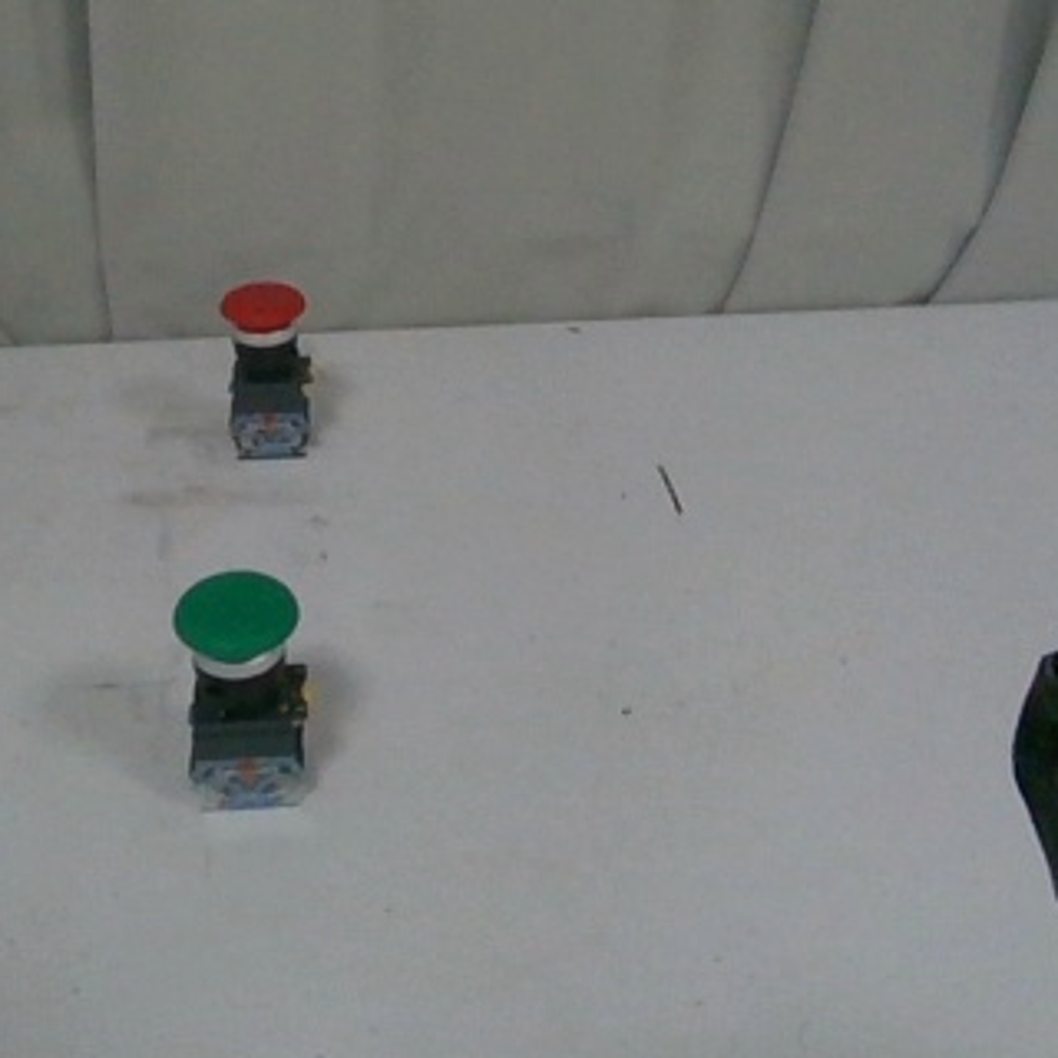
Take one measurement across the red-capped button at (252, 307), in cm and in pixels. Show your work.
Physical size: about 3.6 cm
Opposite edges: (223, 307), (305, 307)
Size in the image = 305 - 223 = 82 px
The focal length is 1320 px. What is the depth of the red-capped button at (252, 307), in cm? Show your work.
Depth = focal length * physical size / size in the image = 1320 * 3.6 / 82 = 58.0 cm
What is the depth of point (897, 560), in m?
0.533
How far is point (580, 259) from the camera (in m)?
0.685
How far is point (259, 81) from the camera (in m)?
0.619
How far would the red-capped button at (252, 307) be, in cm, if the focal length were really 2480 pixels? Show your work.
Depth = focal length * physical size / size in the image = 2480 * 3.6 / 82 = 108.9 cm
